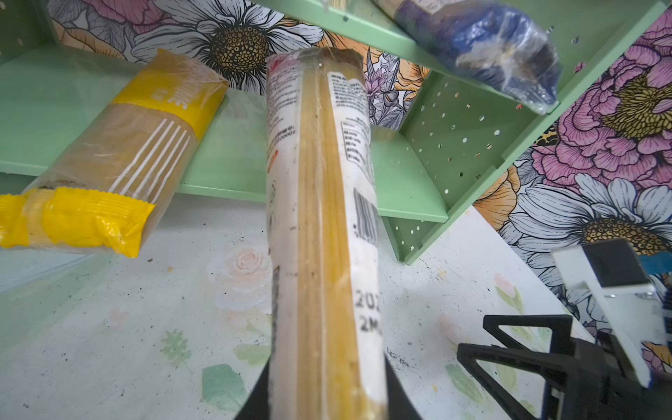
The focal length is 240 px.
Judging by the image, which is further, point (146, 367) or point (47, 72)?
point (47, 72)

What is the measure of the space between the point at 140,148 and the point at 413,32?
20.7cm

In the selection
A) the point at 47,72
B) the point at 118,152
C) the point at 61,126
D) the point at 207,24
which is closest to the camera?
the point at 118,152

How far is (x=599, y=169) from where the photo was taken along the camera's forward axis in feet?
1.516

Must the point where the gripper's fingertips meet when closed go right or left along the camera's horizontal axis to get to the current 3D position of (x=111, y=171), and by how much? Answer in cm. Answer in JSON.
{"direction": "left", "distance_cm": 13.6}

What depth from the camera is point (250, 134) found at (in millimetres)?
287

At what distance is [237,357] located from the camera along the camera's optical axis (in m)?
0.247

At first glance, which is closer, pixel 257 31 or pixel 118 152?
pixel 118 152

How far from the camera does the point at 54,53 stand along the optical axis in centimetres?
26.6

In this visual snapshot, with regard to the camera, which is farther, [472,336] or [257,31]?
[257,31]

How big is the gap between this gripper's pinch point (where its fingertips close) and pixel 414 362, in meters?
0.275

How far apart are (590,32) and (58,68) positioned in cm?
51.5

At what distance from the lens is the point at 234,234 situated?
33.7 cm

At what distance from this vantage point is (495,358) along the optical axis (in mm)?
196

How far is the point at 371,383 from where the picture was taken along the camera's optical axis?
5.4 centimetres

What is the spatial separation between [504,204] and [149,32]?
0.822 m

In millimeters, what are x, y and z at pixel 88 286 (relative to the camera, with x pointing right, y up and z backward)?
(-249, -82, -245)

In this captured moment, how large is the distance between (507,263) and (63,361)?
2.231ft

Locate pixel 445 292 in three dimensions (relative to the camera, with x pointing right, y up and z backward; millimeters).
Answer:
(198, -141, -395)

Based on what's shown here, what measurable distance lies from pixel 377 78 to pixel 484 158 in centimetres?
43.0

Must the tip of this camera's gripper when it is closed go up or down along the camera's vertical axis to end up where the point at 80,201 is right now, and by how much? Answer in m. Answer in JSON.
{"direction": "up", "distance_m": 0.051}

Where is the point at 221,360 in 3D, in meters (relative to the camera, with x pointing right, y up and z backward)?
(-0.108, -0.151, -0.241)

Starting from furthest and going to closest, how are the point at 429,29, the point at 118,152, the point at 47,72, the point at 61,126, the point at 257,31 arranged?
the point at 257,31, the point at 47,72, the point at 61,126, the point at 118,152, the point at 429,29

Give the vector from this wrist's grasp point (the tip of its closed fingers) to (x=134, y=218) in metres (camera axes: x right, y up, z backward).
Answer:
(-0.117, 0.041, -0.050)

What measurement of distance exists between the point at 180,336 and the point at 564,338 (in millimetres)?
389

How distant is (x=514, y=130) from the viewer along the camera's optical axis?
0.251m

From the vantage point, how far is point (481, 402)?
298 millimetres
